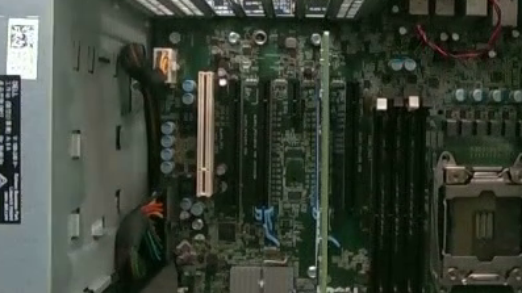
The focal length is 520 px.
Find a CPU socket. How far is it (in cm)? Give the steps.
Position in the image: (487, 243)
Endpoints: (486, 283), (488, 166)
Apparent size = √((488 - 486)² + (283 - 166)²) = 117 px
Physical size ≈ 8.3 cm
Depth = focal length · physical size / apparent size = 520 · 8.3 / 117 = 36.9 cm
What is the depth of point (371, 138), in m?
0.366
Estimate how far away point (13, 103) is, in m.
0.221
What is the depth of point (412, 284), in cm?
36.5
